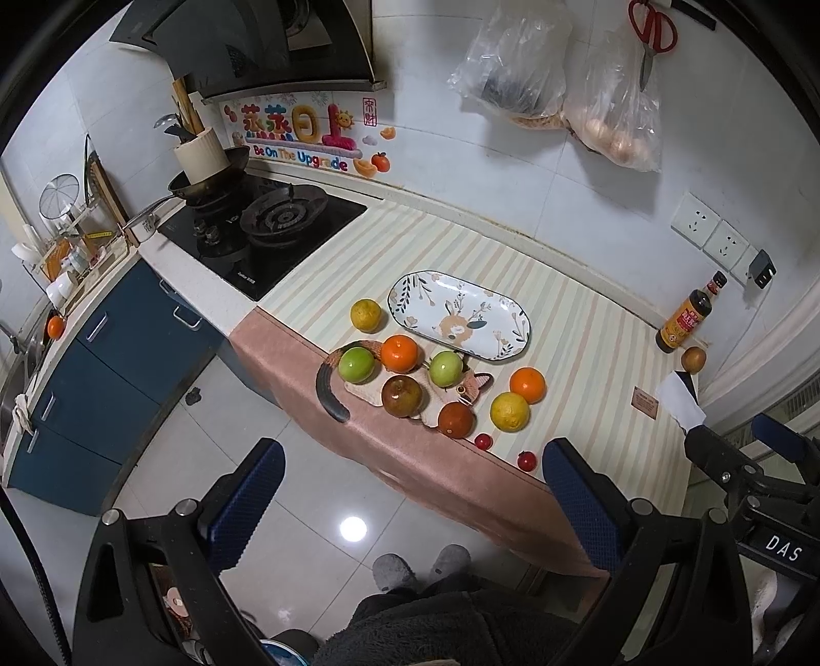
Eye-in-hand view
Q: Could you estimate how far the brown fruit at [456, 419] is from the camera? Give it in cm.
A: That's 45.6 centimeters.
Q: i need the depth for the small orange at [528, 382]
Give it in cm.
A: Around 49.0 centimeters.
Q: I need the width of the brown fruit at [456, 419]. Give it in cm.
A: My estimate is 5.6 centimeters.
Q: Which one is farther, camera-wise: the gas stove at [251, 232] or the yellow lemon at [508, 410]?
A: I'd go with the gas stove.
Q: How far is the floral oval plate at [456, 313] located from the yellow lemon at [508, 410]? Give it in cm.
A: Roughly 23.1 centimeters.
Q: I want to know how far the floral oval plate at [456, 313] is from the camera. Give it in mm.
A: 610 millimeters from the camera.
